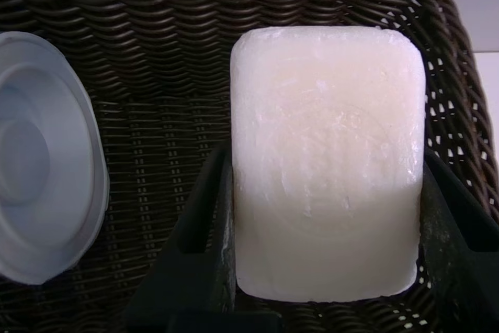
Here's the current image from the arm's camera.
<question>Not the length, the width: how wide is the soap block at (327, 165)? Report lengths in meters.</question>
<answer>0.062 m</answer>
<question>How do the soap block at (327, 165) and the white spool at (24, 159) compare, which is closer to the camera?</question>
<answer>The soap block</answer>
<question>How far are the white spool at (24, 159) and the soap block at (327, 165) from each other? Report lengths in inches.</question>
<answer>5.5 in</answer>
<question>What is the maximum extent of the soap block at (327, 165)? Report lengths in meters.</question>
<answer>0.088 m</answer>
